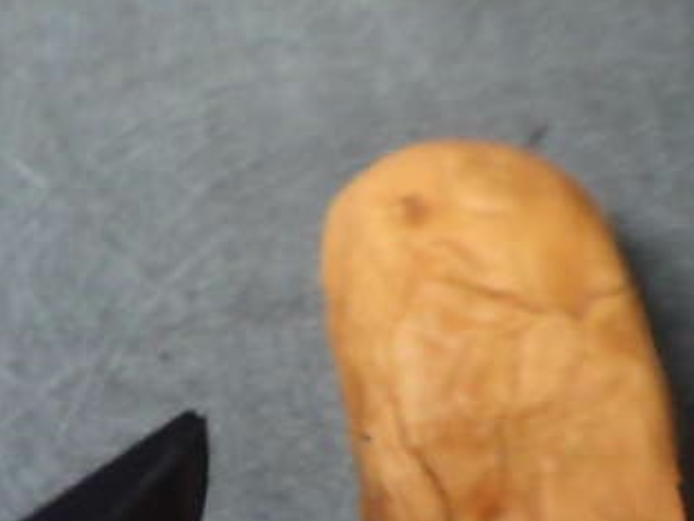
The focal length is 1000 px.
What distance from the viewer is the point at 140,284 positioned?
0.196m

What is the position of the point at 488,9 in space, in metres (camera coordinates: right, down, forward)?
(0.029, -0.052, 0.203)

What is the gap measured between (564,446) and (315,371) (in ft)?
0.204

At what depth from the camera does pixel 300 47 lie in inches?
8.09

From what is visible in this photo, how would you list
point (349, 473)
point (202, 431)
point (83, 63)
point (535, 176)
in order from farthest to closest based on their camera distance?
point (83, 63)
point (349, 473)
point (535, 176)
point (202, 431)

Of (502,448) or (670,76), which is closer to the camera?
(502,448)

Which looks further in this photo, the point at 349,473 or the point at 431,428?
the point at 349,473

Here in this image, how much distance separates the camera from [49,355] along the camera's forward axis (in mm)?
194

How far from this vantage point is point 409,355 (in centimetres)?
14.4

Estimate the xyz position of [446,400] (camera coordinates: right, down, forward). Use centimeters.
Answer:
(1.4, 2.0, 14.1)

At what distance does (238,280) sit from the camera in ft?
0.637

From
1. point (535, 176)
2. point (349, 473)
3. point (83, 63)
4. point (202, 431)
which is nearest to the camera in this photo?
point (202, 431)

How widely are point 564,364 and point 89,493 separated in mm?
68

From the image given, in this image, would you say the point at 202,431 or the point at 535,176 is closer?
the point at 202,431

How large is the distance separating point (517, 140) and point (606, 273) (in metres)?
0.055

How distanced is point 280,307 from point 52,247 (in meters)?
0.046

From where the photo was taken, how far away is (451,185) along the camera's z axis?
0.506 ft

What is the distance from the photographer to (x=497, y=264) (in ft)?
0.482

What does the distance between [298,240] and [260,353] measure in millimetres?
23

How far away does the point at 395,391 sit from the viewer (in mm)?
143

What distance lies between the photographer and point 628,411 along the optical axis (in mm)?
139

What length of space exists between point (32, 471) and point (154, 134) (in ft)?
0.220

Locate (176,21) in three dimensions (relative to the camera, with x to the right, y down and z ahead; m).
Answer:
(-0.035, -0.050, 0.210)
